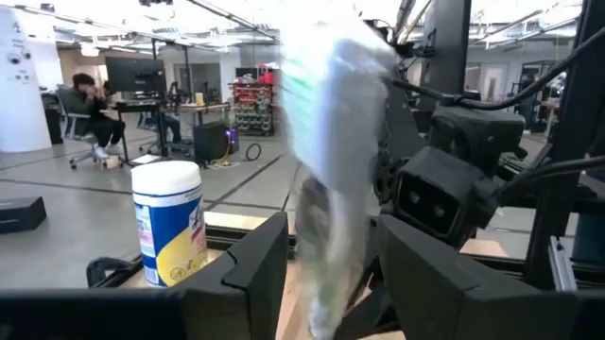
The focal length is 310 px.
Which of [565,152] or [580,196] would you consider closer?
[565,152]

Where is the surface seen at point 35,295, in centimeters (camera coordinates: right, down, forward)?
(-3.1, 1.4, 3.5)

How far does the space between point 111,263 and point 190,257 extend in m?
0.164

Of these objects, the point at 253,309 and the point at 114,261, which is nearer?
the point at 253,309

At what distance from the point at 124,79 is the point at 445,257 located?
167.73 inches

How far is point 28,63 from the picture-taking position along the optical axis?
3844mm

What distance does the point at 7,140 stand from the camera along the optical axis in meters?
3.830

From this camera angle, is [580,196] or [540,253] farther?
[580,196]

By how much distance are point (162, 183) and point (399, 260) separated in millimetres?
471

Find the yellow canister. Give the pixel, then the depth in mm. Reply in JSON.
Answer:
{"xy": [170, 224], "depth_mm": 496}

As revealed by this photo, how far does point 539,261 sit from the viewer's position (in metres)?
0.502

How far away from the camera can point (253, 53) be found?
5.196 meters

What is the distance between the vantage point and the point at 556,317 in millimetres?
39

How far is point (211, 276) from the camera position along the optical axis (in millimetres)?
63

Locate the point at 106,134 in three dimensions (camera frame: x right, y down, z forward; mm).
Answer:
(-2453, -477, 3746)

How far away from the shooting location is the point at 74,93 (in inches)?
140.64

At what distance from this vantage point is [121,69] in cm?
353.4

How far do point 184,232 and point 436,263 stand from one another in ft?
1.664

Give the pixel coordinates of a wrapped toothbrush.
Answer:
[325, 170]
